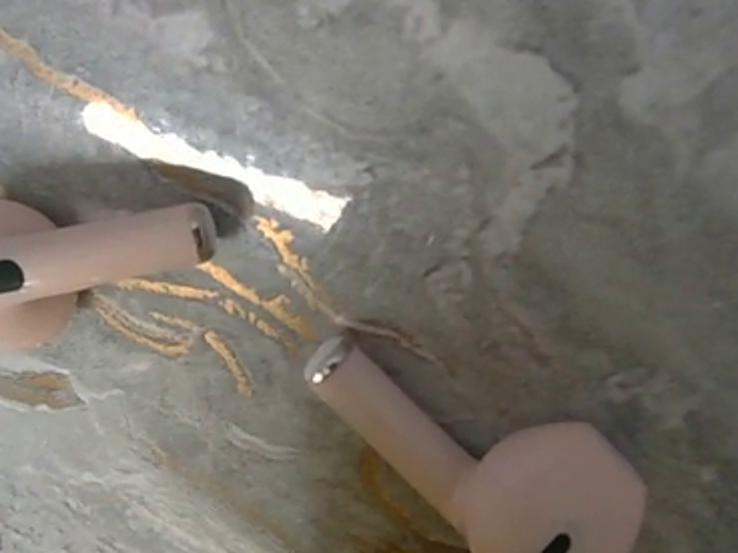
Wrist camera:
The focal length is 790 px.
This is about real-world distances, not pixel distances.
distance from point column 177, row 237 to point column 374, row 395? Tell me briefly.

Just about 2.5 cm.

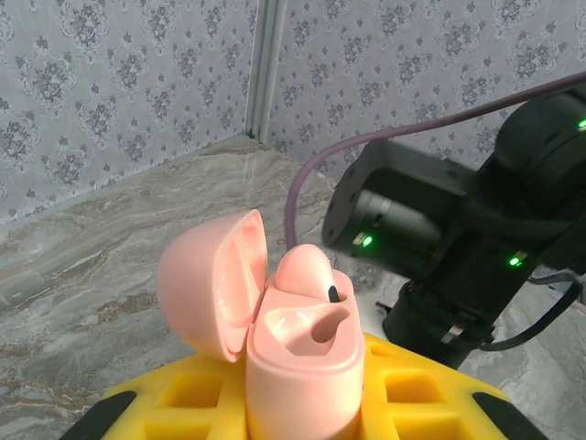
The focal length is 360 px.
distance from point column 302, row 137 to the pink charging case at column 307, row 367? Tell me briefly.

Just about 79.7 cm.

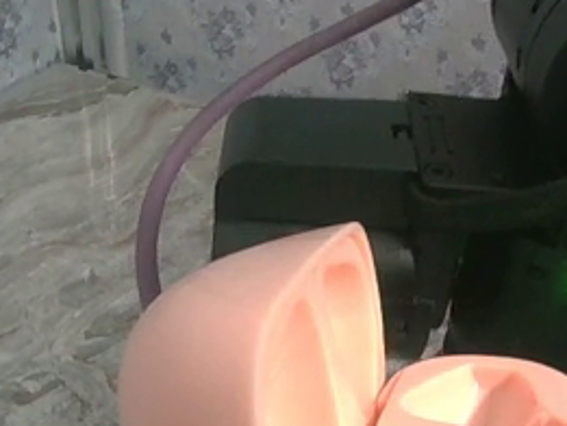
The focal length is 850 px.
distance from point column 402, row 48 to point column 44, row 66? Tell me briefly.

Just about 33.3 cm.

